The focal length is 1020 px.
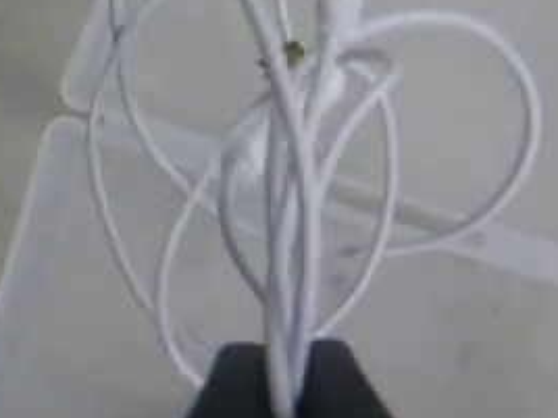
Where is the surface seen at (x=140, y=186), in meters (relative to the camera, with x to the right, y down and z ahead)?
(-0.026, -0.004, 0.194)

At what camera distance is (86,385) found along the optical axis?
7.61 inches

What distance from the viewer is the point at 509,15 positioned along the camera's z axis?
18.7 cm

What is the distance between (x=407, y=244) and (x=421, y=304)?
0.036 ft

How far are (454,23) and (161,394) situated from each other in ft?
0.286

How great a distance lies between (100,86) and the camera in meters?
0.197

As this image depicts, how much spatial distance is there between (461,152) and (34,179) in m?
0.081

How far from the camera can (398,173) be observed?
187 mm

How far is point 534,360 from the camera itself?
18.2 centimetres

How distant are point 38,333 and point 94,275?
0.050 ft

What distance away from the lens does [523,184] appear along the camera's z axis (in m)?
0.185

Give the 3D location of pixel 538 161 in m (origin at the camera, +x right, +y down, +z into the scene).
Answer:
(0.047, -0.009, 0.185)

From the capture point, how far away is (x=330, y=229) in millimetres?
189

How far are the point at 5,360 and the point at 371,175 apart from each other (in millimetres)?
77

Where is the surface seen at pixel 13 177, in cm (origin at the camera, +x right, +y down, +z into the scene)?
(-5.1, -0.6, 19.8)

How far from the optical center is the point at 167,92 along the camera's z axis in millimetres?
195

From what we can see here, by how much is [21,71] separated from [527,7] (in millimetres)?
97

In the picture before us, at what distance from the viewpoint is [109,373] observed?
0.193 meters
